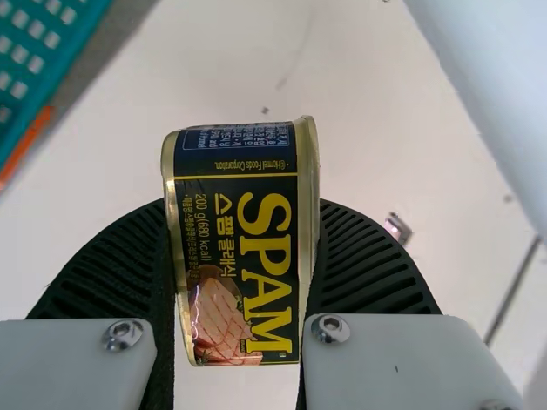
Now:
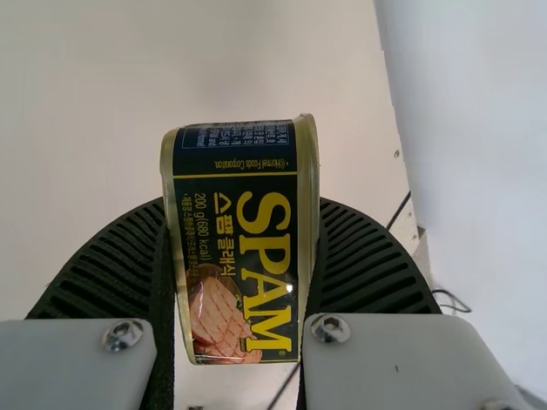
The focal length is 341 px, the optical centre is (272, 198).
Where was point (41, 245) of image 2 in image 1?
hidden
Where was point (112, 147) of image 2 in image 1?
hidden
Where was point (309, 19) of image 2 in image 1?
[384, 110]
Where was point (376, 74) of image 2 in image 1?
[465, 133]
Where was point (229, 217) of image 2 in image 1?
moved
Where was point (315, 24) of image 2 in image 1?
[390, 112]
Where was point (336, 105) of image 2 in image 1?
[429, 172]
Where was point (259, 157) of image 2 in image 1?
moved
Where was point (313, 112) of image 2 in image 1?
[406, 184]
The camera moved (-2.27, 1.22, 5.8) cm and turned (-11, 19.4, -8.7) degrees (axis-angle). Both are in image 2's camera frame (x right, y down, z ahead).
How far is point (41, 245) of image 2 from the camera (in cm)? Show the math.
Match in image 1: hidden, so can't triangulate
Estimated depth ~ 25.3 cm
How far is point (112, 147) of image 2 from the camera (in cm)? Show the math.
Match in image 1: hidden, so can't triangulate
Estimated depth ~ 26.3 cm
